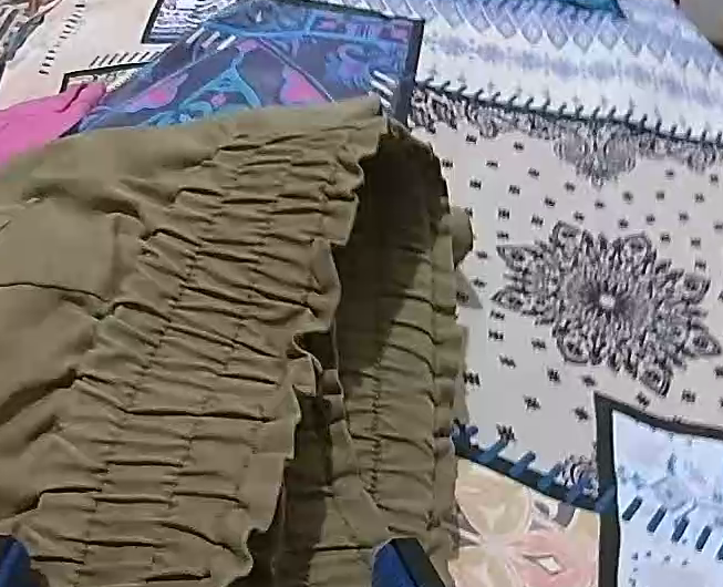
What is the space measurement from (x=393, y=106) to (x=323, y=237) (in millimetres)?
239

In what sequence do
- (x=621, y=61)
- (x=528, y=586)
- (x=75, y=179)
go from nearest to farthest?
(x=528, y=586), (x=75, y=179), (x=621, y=61)

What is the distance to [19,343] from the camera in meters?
0.142

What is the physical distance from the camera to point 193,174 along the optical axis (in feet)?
0.601

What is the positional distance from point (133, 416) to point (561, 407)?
15.4 cm

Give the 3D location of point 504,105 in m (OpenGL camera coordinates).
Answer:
(0.088, 0.112, -0.394)

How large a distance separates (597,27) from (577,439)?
0.328 m

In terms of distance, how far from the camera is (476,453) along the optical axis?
19.9 cm

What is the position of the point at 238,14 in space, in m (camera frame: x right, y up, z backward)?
(-0.073, 0.187, -0.426)

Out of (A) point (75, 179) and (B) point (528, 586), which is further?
(A) point (75, 179)

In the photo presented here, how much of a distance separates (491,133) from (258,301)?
0.868 feet

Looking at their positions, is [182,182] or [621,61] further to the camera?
[621,61]

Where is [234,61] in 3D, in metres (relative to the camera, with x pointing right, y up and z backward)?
(-0.073, 0.146, -0.406)

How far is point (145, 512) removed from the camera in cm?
11.5

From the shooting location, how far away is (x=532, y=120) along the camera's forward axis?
0.387 meters

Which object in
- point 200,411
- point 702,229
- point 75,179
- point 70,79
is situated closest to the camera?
point 200,411

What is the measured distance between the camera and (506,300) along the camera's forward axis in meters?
0.287

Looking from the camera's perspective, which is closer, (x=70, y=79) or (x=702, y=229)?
(x=702, y=229)

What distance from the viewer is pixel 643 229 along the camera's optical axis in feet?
1.076

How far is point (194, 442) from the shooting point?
0.126 metres

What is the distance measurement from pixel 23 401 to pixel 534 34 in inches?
16.00

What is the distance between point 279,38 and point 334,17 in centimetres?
4.4

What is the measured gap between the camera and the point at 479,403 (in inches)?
8.69
